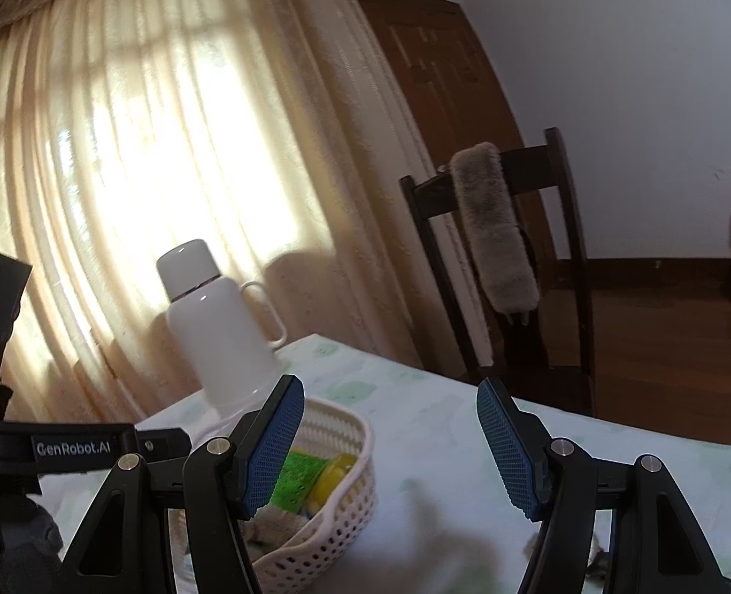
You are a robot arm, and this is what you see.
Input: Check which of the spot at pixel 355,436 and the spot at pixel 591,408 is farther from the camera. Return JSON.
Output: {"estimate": "spot at pixel 591,408"}
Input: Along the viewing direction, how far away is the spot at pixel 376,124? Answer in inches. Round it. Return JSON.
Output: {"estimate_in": 42}
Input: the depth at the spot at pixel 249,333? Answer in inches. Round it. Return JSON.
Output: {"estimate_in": 17}
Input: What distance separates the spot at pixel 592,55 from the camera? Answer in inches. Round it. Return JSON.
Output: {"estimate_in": 45}
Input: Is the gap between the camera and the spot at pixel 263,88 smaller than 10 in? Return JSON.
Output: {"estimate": false}
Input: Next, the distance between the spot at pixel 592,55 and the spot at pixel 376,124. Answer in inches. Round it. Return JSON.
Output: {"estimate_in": 56}
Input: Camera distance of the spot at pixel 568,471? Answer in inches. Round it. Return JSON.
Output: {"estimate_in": 2}
